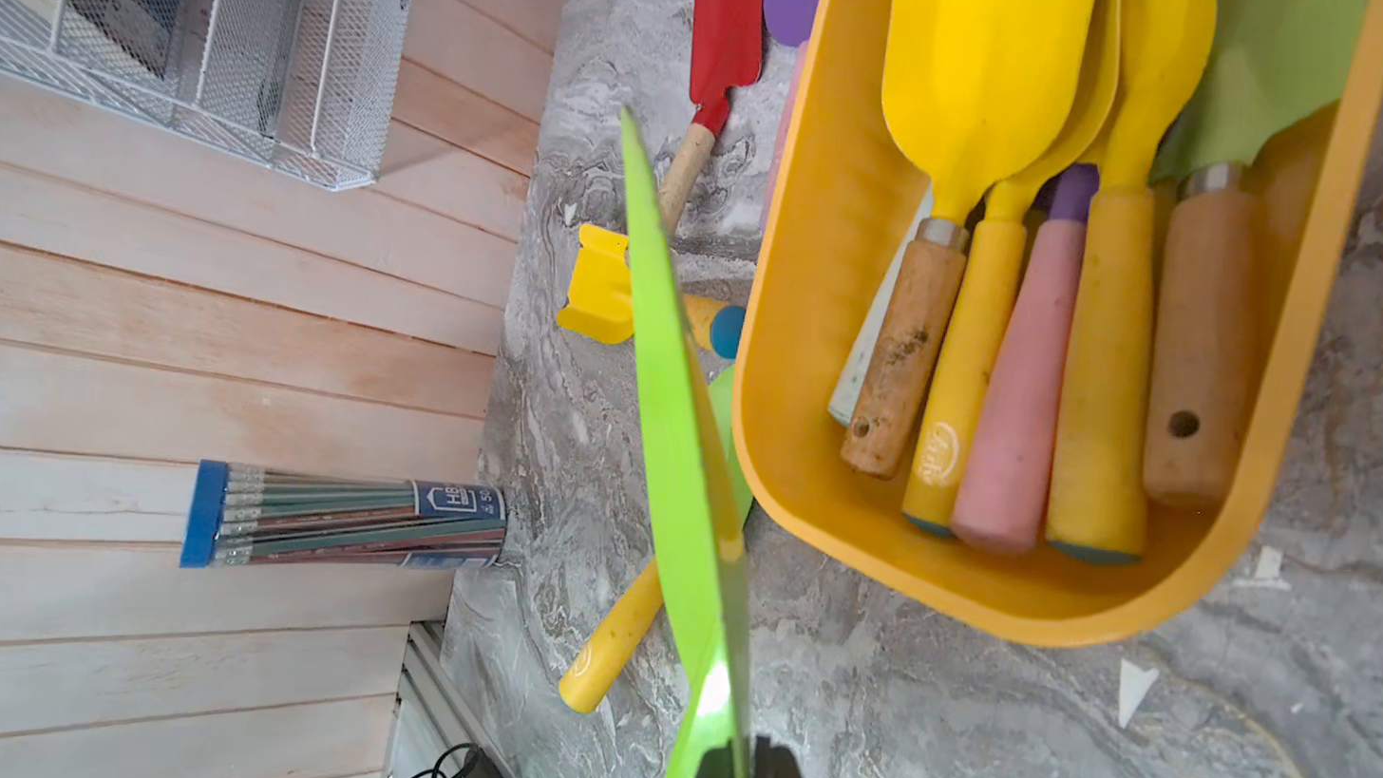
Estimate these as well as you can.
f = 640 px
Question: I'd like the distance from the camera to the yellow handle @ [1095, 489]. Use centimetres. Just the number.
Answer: 17.2

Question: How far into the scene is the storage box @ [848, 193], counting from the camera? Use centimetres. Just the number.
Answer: 25.5

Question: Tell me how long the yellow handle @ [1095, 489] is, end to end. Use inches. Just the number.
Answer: 4.0

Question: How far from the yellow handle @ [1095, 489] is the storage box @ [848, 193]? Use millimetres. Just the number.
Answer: 142

